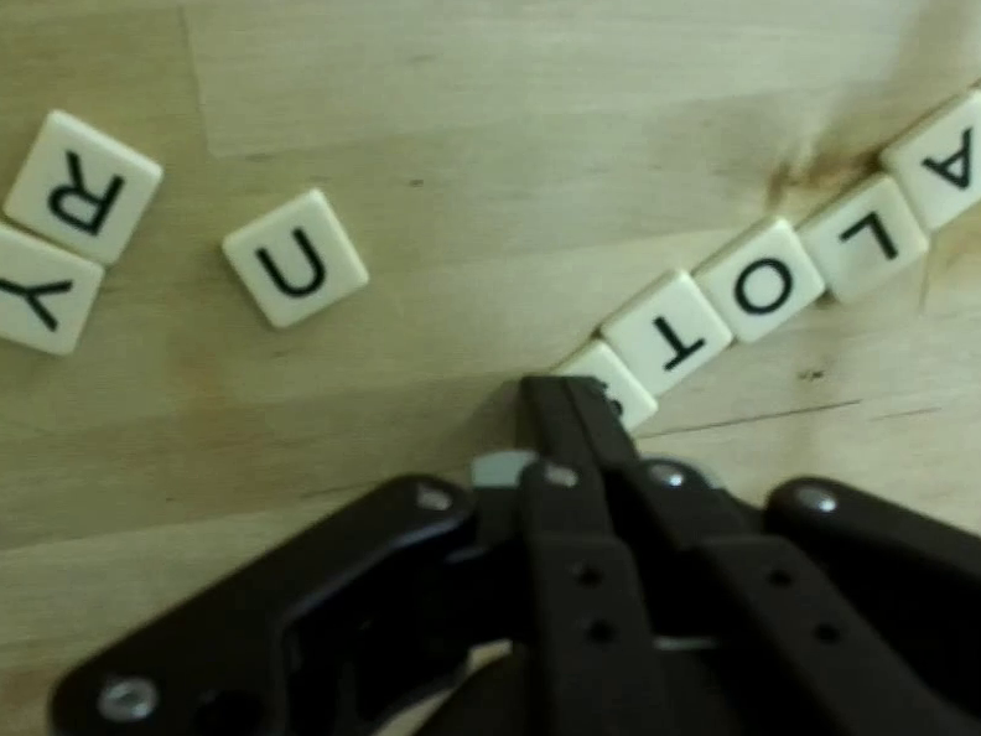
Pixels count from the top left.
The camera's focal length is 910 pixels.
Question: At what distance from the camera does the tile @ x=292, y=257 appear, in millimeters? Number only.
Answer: 151

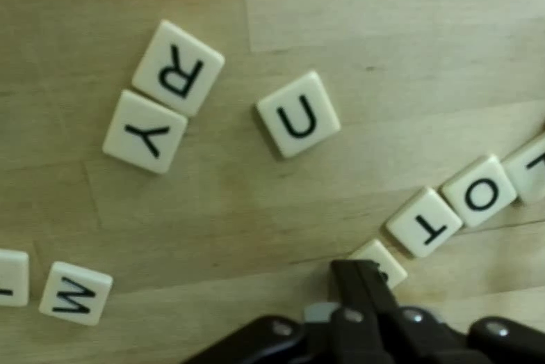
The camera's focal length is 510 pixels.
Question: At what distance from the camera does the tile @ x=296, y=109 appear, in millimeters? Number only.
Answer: 143

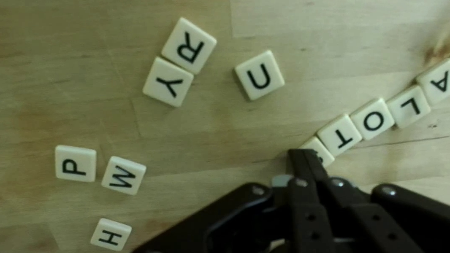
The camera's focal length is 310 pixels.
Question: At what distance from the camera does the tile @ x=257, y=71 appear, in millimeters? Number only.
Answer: 146

